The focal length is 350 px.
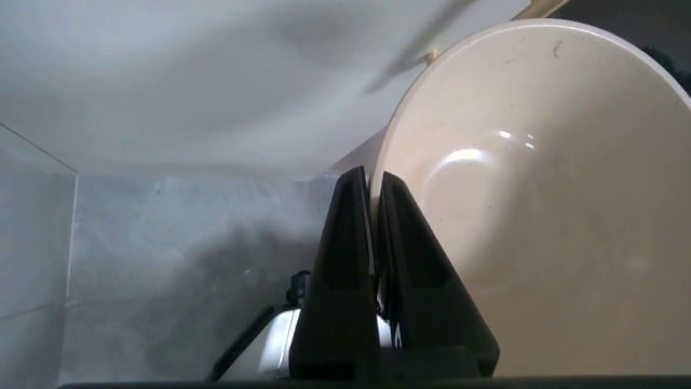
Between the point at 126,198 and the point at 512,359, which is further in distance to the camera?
the point at 126,198

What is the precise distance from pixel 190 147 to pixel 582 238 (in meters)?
0.42

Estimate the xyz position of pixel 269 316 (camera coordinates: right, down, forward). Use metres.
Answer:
(-0.119, 0.186, 0.553)

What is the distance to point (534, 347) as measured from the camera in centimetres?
15.3

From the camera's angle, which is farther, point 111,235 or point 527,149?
point 111,235

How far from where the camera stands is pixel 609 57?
13.0cm

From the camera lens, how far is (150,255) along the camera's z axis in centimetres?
67.7

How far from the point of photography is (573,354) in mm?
146

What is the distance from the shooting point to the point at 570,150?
0.16 metres

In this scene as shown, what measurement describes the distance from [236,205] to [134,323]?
0.964 feet

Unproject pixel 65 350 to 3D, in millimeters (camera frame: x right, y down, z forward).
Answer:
(-498, 272, 617)

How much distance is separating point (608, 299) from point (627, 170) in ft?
0.19

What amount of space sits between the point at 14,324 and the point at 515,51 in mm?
637

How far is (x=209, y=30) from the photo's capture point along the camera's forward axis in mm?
201

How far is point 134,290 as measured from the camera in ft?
2.18

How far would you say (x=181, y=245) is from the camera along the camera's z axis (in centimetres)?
70.0

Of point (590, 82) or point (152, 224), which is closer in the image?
point (590, 82)

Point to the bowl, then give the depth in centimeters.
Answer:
(541,205), 17.0 centimeters
